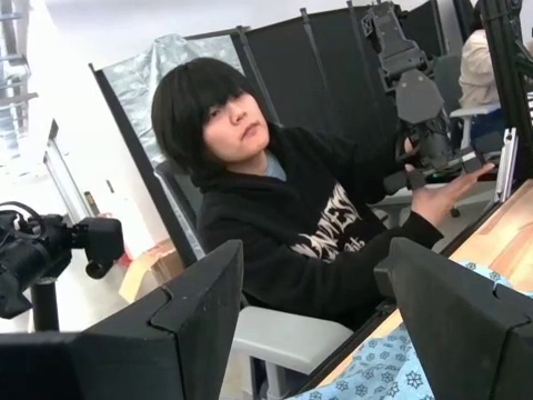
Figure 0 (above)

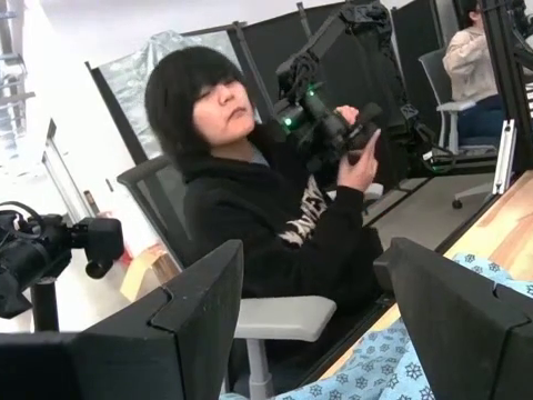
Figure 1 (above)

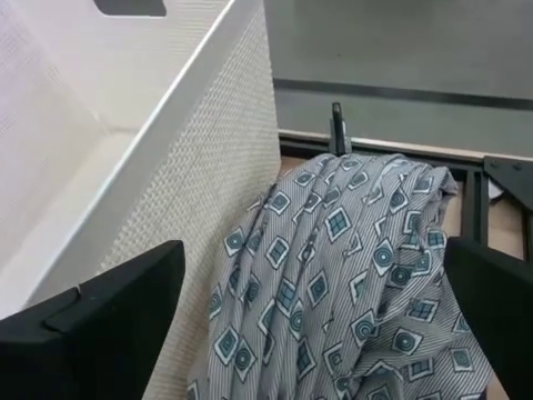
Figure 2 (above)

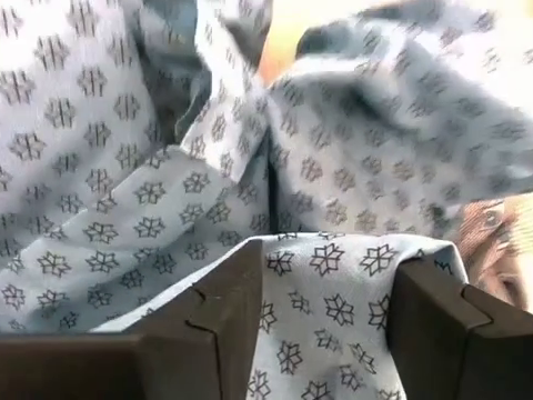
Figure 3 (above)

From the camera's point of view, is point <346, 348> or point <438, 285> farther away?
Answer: Point <346, 348>.
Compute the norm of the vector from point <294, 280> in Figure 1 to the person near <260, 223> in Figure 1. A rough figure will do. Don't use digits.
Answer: Eleven centimetres.
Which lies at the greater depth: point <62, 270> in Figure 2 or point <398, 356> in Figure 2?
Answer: Point <398, 356> in Figure 2.
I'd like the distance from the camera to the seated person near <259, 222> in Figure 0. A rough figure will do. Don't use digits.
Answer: Sixty-one centimetres.
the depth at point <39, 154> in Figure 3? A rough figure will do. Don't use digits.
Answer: Thirteen centimetres.
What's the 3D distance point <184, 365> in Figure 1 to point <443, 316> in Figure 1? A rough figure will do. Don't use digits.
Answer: Five centimetres.
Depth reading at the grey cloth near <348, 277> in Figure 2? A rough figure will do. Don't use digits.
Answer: Twenty-two centimetres.
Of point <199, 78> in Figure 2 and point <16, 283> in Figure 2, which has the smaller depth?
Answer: Point <199, 78> in Figure 2.
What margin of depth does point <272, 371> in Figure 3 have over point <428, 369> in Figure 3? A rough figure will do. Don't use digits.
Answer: Four centimetres.
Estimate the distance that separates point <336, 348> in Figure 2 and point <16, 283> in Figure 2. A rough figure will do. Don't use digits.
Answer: Thirty-eight centimetres.
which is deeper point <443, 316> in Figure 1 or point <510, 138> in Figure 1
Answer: Point <510, 138> in Figure 1.
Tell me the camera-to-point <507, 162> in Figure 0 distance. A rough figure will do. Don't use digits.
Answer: Sixty-seven centimetres.
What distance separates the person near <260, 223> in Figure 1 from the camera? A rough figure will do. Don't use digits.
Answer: Sixty centimetres.
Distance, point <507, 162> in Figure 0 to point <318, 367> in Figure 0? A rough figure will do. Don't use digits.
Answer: Fifty-five centimetres.
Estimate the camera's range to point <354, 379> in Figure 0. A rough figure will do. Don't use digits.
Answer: Thirty-five centimetres.
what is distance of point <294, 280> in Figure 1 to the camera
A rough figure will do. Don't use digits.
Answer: Fifty-five centimetres.
